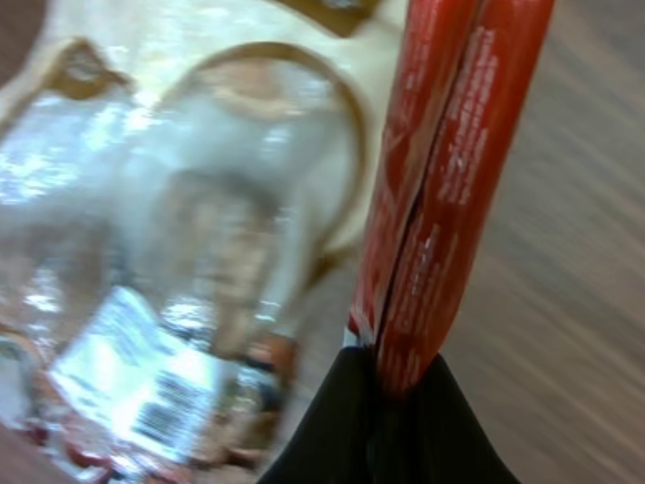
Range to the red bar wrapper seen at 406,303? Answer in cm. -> In camera coordinates, the red bar wrapper seen at 406,303 has a depth of 8 cm.
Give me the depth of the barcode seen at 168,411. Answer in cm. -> From where the picture was taken, the barcode seen at 168,411 is about 16 cm away.
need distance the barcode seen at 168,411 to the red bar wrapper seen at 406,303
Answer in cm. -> The direct distance between the barcode seen at 168,411 and the red bar wrapper seen at 406,303 works out to 12 cm.
